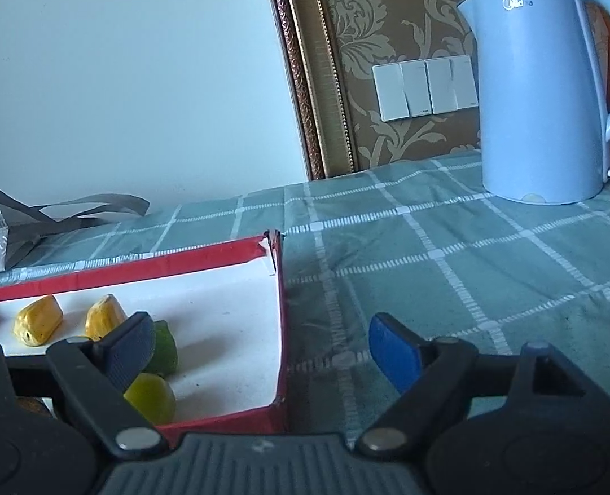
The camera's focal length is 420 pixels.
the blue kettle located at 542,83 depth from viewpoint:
334 millimetres
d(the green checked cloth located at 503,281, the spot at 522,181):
160 millimetres
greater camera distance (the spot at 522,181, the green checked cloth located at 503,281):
the spot at 522,181
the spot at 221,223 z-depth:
483 millimetres
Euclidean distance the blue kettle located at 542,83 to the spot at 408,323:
271 millimetres
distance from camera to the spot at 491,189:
420 millimetres
